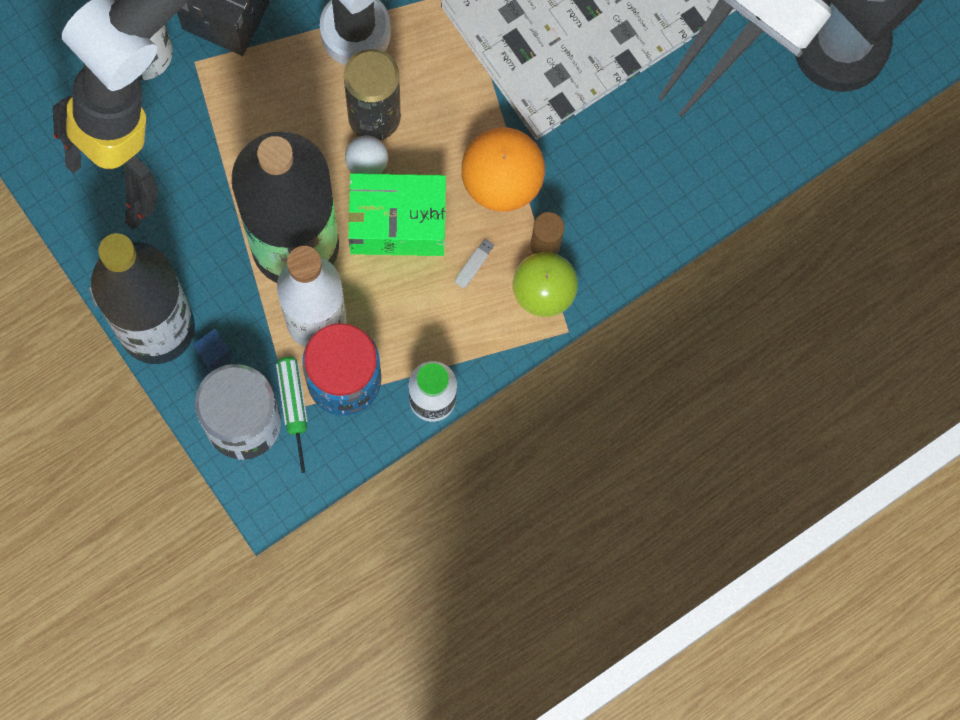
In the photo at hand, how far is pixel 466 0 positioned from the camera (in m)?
2.33

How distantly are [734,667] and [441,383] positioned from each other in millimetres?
841

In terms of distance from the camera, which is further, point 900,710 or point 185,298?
point 900,710

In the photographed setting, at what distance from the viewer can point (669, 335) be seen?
292.1 cm

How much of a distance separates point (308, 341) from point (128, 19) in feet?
1.49

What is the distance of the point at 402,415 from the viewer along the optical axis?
2.26m

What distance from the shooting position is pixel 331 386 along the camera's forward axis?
84.70 inches

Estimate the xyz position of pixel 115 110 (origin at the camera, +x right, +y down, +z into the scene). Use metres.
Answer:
(-0.311, -0.213, 1.963)

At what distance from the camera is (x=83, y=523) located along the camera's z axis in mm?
2856

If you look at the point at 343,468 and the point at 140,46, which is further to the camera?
the point at 343,468

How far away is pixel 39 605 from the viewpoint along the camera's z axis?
2.83m

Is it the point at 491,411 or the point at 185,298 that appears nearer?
the point at 185,298

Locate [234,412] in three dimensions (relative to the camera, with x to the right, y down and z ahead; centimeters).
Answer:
(-22.9, 4.9, 214.1)

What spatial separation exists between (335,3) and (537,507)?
0.87 meters

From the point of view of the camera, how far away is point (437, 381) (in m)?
2.16

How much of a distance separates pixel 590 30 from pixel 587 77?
50mm

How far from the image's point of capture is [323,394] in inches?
85.38

